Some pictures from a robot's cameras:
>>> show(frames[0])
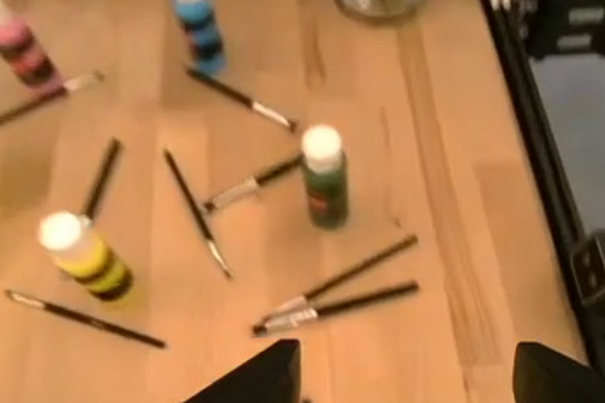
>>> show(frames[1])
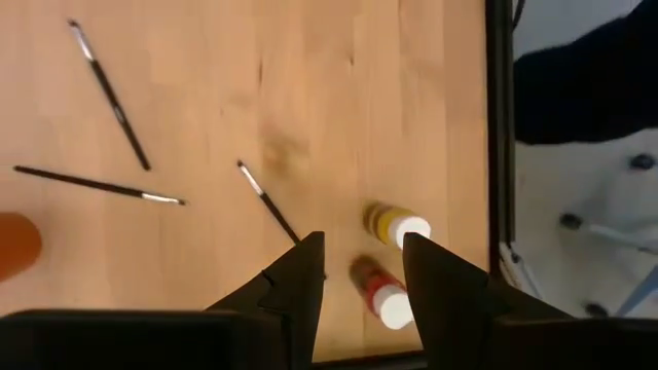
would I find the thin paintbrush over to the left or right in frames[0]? left
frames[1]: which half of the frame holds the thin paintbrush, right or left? left
